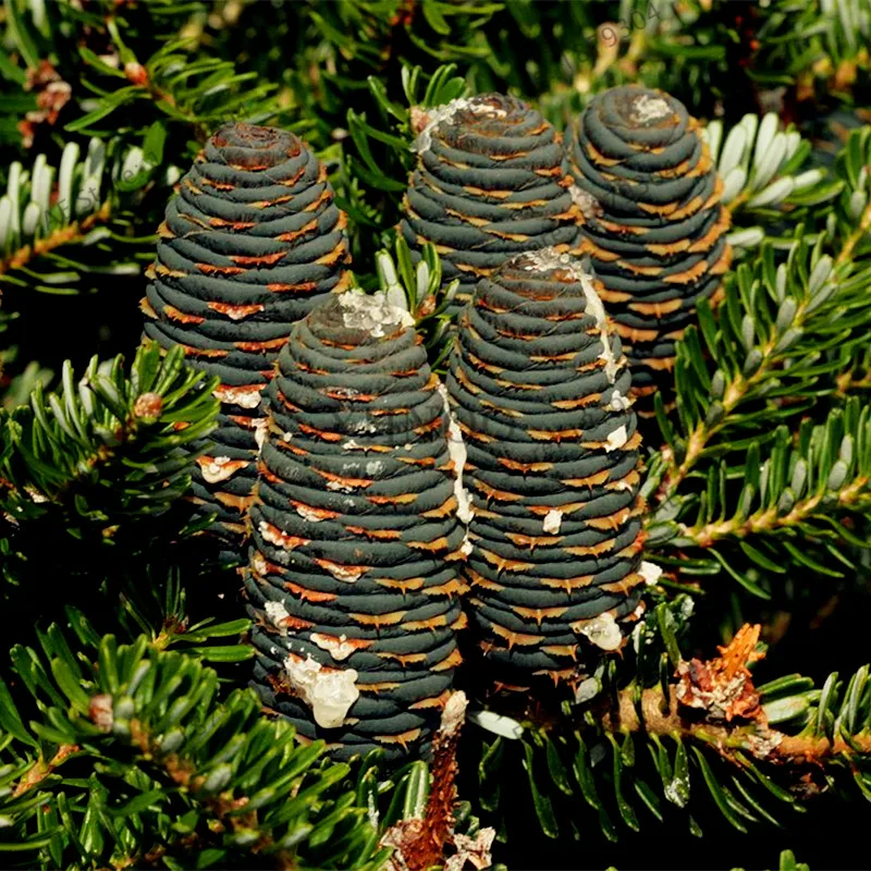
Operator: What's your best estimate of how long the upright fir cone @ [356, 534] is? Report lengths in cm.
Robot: Around 6.0 centimeters, longest side.
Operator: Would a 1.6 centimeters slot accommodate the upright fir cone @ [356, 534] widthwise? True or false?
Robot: False
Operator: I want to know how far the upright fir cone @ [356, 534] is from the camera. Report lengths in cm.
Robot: Estimated at 26.3 centimeters.
